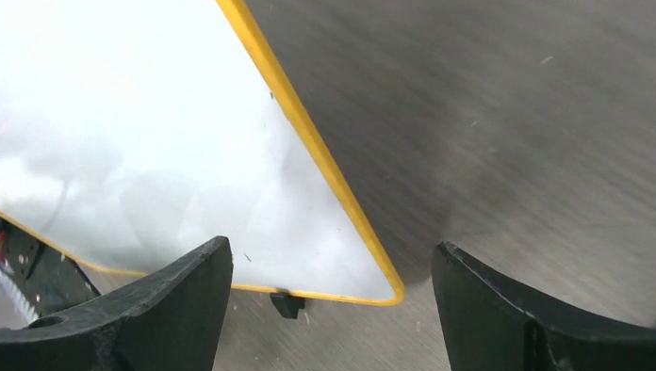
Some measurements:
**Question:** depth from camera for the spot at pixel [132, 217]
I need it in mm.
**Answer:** Somewhere near 286 mm.

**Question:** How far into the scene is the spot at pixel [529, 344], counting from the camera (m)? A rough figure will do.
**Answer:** Maybe 0.07 m.

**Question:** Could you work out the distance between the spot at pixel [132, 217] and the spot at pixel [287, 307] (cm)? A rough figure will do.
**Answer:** Straight line: 13 cm.

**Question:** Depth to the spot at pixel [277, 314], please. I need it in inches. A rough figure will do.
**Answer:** Its depth is about 14 in.

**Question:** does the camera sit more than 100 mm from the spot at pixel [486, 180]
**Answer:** yes

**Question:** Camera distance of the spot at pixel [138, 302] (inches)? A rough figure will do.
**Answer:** That's 3 in.

